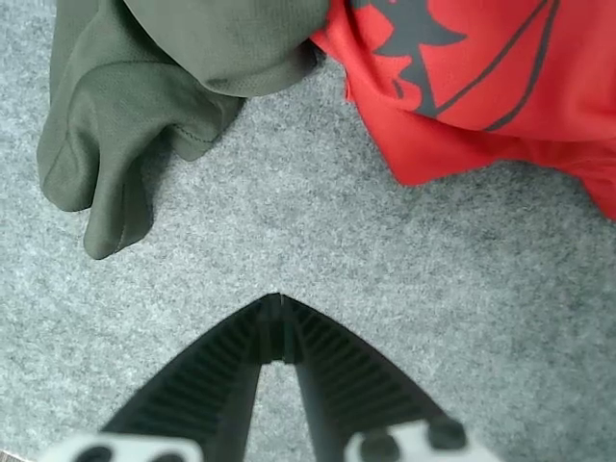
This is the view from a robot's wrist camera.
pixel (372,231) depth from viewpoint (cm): 22.3
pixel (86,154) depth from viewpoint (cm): 19.7
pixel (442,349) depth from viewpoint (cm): 23.4
